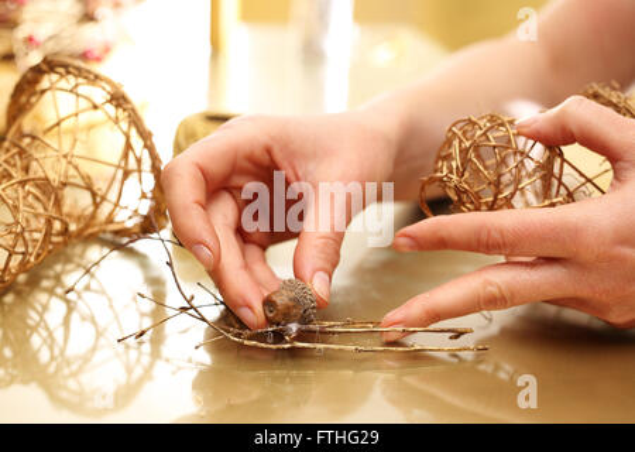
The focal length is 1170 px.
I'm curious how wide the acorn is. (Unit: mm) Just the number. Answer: 18
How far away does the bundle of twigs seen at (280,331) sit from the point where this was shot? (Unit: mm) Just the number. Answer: 479
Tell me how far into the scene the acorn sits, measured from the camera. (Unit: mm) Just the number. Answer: 471
